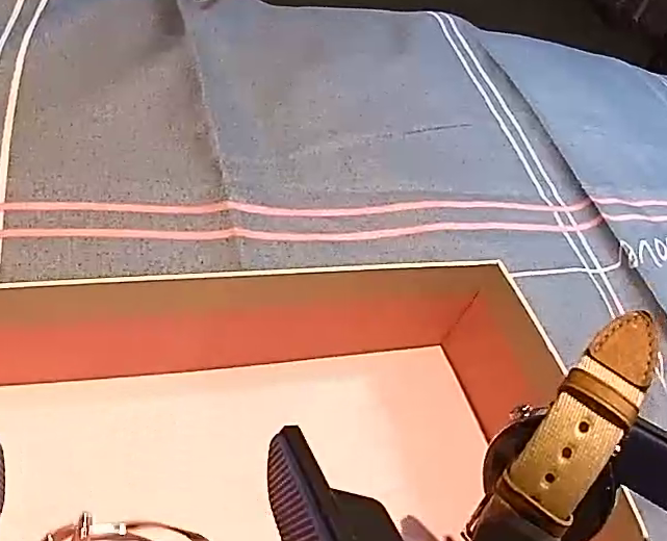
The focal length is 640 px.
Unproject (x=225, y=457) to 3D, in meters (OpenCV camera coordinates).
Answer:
(-0.033, 0.060, 0.197)

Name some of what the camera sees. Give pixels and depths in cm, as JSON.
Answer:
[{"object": "open box", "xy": [495, 305], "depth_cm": 23.8}, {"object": "strap", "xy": [583, 420], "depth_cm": 12.7}]

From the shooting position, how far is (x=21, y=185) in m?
0.236

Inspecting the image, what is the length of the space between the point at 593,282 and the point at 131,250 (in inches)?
9.64

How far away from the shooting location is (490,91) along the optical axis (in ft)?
1.393

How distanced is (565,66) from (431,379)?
14.76 inches

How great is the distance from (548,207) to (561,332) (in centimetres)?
9.7

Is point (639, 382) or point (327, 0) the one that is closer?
point (639, 382)

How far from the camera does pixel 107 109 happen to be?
27.9cm

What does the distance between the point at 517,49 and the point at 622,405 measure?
424 millimetres

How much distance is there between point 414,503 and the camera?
8.37 inches

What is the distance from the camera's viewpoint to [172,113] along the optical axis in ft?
0.953

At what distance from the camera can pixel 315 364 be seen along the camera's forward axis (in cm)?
23.5

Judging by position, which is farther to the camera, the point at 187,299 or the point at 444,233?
the point at 444,233

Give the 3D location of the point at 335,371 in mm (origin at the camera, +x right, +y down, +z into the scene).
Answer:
(1, 37, 237)

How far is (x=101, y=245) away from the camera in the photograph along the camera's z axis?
9.20 inches

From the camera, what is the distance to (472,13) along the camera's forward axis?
1.946 meters

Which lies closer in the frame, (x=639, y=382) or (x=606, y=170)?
(x=639, y=382)
